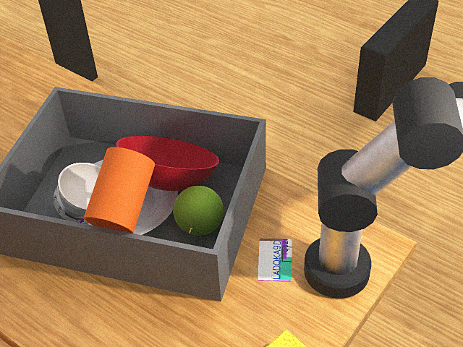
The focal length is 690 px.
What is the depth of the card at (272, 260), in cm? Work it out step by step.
Actual size ≈ 5.3 cm
Edge pixels: (258, 260), (291, 260)
Apparent size = 291 − 258 = 33 px
Distance = focal length × actual size ÷ apparent size = 690 × 5.3 ÷ 33 = 110.8 cm
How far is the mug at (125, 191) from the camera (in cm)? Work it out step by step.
Actual size ≈ 7.4 cm
Edge pixels: (96, 182), (144, 198)
Apparent size = √((144 − 96)² + (198 − 182)²) = 51 px
Distance = focal length × actual size ÷ apparent size = 690 × 7.4 ÷ 51 = 100.1 cm
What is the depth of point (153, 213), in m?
1.194
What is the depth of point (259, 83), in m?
2.563
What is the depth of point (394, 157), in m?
0.877
